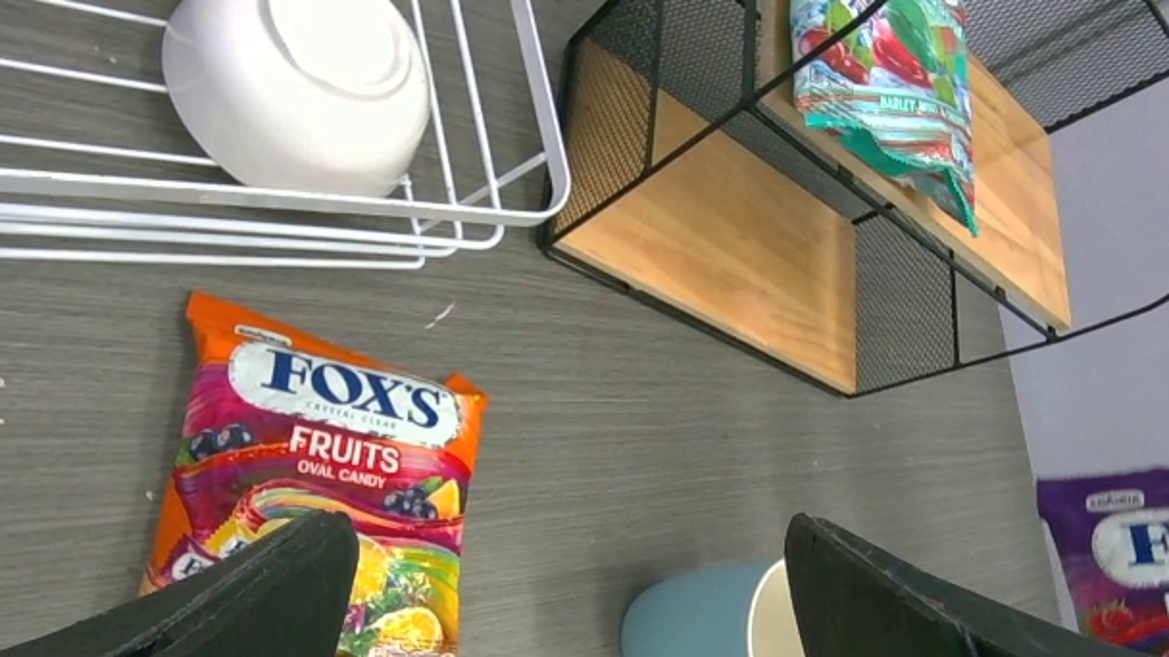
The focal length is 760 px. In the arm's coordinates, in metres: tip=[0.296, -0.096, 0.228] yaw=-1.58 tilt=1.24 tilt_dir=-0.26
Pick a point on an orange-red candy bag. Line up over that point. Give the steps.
Orange-red candy bag: at (302, 425)
Spot straight below the gripper: (271, 589)
Offset right in the picture: about -0.005 m (measured in the arm's xy plane; from this camera angle, the point appears right of the landing spot)
Offset up in the picture: about 0.062 m
Picture right, in the arm's axes = (cos(yaw), sin(yaw)) = (cos(-1.58), sin(-1.58)) = (-0.009, -1.000)
Picture up, in the arm's axes = (-sin(yaw), cos(yaw)) = (1.000, -0.009)
Move = offset right * picture right + offset up * picture up = -0.005 * (-0.009, -1.000) + 0.062 * (1.000, -0.009) = (0.062, 0.004) m
New position = tip + move = (0.296, -0.096) + (0.062, 0.004) = (0.358, -0.092) m
Length of the move = sqrt(0.062^2 + 0.004^2) = 0.062 m
Already lined up (within 0.02 m)? 0.062 >= 0.02, so no
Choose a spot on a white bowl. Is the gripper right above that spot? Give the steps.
White bowl: at (295, 70)
Spot straight below the gripper: (271, 589)
Offset right in the picture: about -0.034 m (measured in the arm's xy plane; from this camera angle, the point appears right of the landing spot)
Offset up in the picture: about 0.187 m
Picture right, in the arm's axes = (cos(yaw), sin(yaw)) = (cos(-1.58), sin(-1.58)) = (-0.009, -1.000)
Picture up, in the arm's axes = (-sin(yaw), cos(yaw)) = (1.000, -0.009)
Move = offset right * picture right + offset up * picture up = -0.034 * (-0.009, -1.000) + 0.187 * (1.000, -0.009) = (0.187, 0.032) m
New position = tip + move = (0.296, -0.096) + (0.187, 0.032) = (0.483, -0.064) m
Length of the move = sqrt(0.187^2 + 0.032^2) = 0.190 m
Lined up (within 0.02 m)? 0.190 >= 0.02, so no
